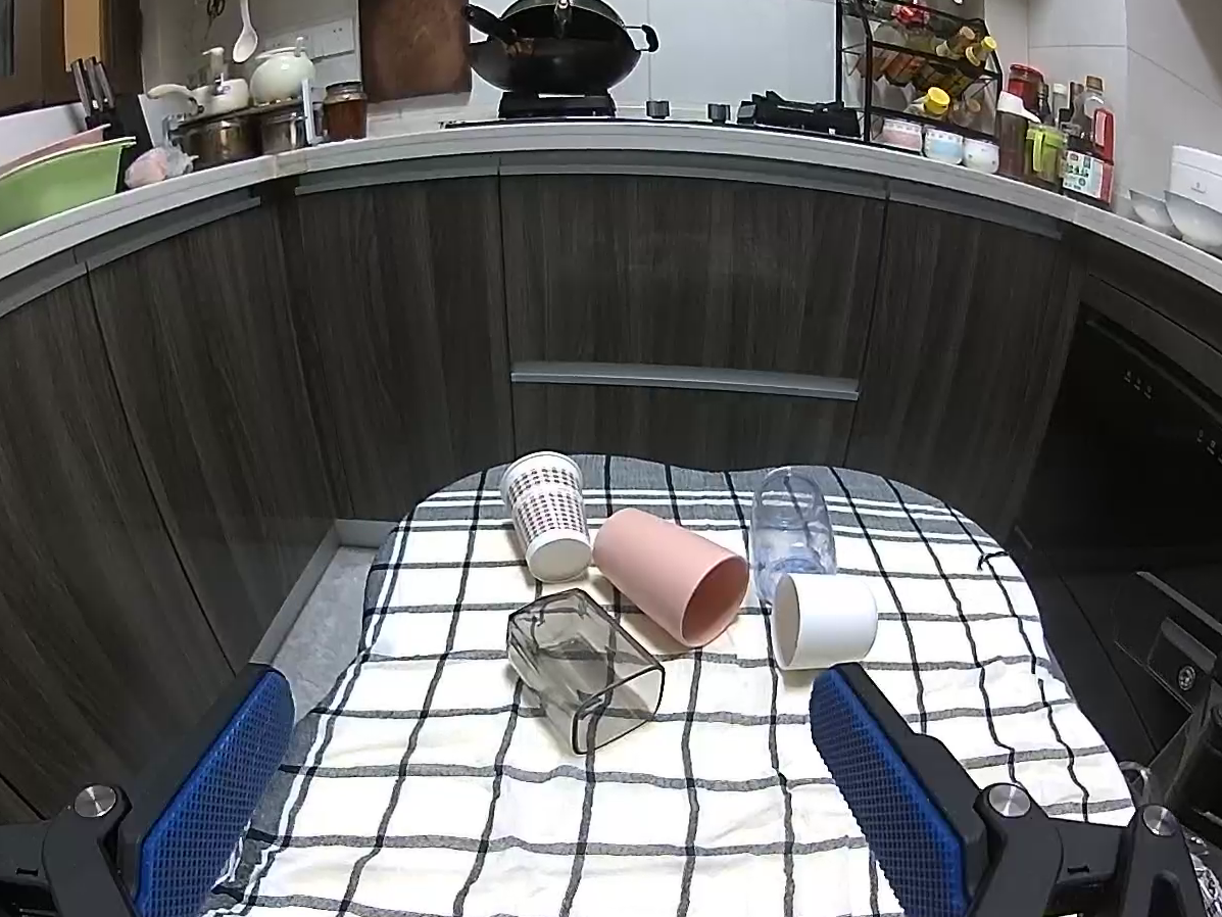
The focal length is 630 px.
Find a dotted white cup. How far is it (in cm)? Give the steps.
Pixel: (549, 514)
Opposite edges: (512, 523), (585, 511)
Span in pixels = sqrt((585 - 512)**2 + (523 - 511)**2) = 74 px
True span ~ 6.1 cm
Depth = focal length * true span / span in pixels = 630 * 6.1 / 74 = 51.9 cm
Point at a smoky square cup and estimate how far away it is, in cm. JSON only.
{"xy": [585, 672], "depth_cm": 39.3}
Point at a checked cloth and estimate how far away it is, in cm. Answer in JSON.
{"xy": [559, 871], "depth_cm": 30.3}
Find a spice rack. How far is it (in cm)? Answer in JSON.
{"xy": [917, 69], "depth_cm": 97.2}
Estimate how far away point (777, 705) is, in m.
0.40
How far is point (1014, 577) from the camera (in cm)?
48.1
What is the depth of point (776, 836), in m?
0.31
